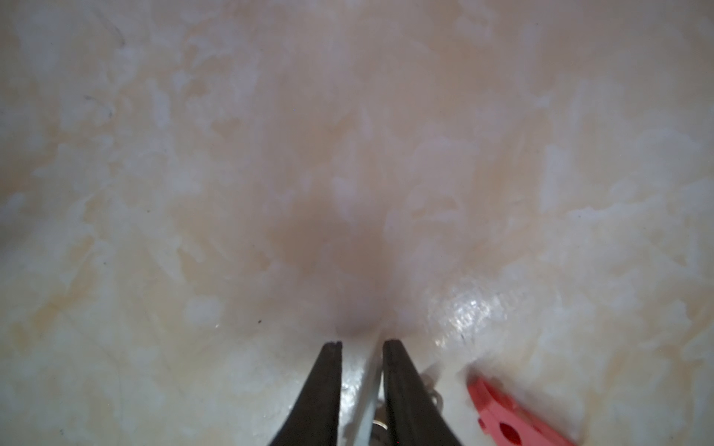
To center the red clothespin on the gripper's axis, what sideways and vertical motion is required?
5.1 centimetres right, 1.9 centimetres down
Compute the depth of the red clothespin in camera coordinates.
~9.5 centimetres
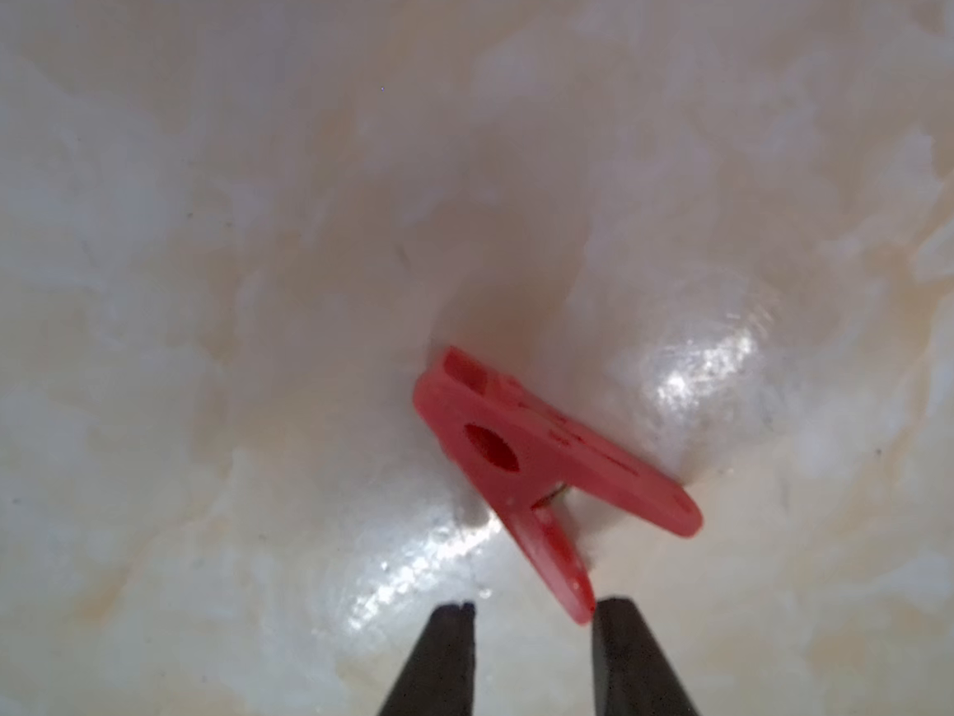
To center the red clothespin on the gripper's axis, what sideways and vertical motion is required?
0.5 centimetres left, 2.9 centimetres up
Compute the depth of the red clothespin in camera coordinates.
~9.4 centimetres
